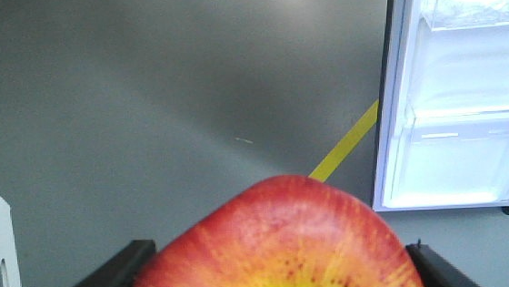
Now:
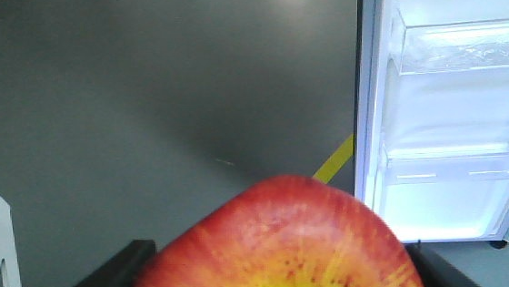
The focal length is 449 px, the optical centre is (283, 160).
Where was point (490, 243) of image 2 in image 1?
[503, 210]
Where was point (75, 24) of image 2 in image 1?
[88, 14]
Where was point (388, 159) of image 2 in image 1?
[414, 119]
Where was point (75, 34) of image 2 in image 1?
[89, 23]
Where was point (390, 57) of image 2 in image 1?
[421, 17]
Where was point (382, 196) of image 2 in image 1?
[404, 159]
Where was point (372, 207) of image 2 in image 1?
[393, 172]
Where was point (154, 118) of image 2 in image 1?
[171, 101]
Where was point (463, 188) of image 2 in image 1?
[480, 151]
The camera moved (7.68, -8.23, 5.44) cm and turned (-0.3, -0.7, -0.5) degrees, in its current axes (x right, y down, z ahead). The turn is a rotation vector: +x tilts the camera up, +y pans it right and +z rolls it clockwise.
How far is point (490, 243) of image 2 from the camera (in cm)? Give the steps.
Match in image 1: (503, 210)
Lens distortion: small
Corrected for the turn = (503, 210) rotated by (0.3, 0.7, 0.5) degrees = (509, 210)
Disparity in y = 210 - 243 = -33 px
Pixels from centre = 210 - 160 = 50 px
Depth = (focal length * move down - pixels from centre * move ahead) / disparity = (449 * (-8.23) - 50 * 5.44) / (-33) = (-3695.27 - 272) / (-33) = -3967.27 / (-33) = 120.2 cm
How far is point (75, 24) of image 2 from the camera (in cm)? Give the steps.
Match in image 1: (88, 14)
Lens distortion: small
Corrected for the turn = (88, 14) rotated by (0.3, 0.7, 0.5) degrees = (95, 10)
Disparity in x = 95 - 75 = 20 px
Pixels from centre = 95 - 283 = -188 px
Depth = (focal length * move right - pixels from centre * move ahead) / disparity = (449 * 7.68 - (-188) * 5.44) / 20 = (3448.32 - (-1022.72)) / 20 = 4471.04 / 20 = 223.6 cm
